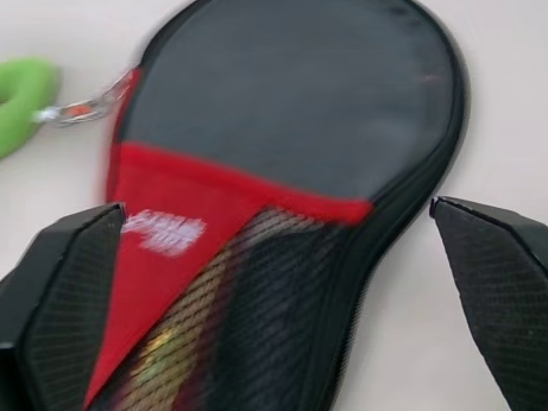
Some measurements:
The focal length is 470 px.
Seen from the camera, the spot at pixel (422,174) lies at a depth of 0.23 m.
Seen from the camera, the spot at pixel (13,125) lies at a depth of 0.24 m.
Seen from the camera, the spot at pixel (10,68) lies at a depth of 0.26 m.
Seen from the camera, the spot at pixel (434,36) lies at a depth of 0.27 m.
